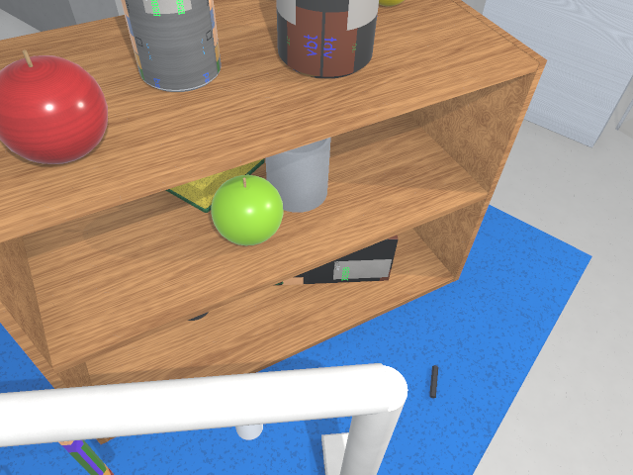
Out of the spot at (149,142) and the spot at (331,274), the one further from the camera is the spot at (331,274).
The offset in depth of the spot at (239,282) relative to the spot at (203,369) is -116 millimeters.
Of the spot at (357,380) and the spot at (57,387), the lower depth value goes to the spot at (357,380).
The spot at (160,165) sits 364 millimeters from the camera.
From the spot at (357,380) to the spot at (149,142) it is 225 millimeters.
